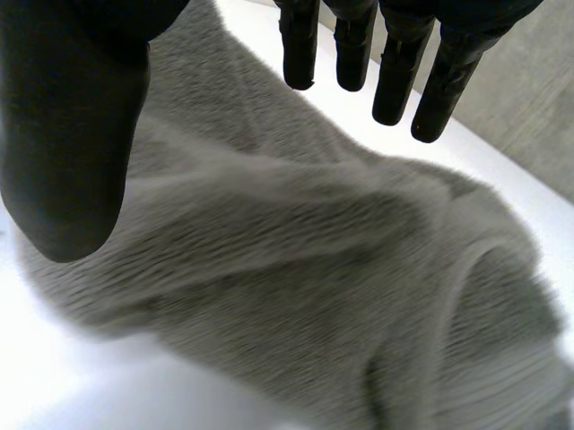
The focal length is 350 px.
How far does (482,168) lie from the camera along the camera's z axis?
544mm

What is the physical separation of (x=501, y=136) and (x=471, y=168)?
0.125 metres

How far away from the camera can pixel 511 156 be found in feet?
1.942

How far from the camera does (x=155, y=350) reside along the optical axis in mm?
275

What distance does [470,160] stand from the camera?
55.1 centimetres

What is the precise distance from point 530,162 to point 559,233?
5.76 inches

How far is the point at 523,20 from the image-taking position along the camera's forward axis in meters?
0.547

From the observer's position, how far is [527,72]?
21.86 inches

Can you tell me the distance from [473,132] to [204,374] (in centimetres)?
60.1

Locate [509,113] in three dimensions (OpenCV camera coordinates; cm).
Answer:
(37.7, -16.5, 58.3)

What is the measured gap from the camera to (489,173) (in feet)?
1.772

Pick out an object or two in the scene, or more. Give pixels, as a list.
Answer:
- towel [314, 269]

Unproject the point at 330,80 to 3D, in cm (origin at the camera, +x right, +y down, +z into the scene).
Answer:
(7.9, -22.4, 60.0)

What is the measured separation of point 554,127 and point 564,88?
0.058 m

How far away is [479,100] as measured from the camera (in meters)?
0.616
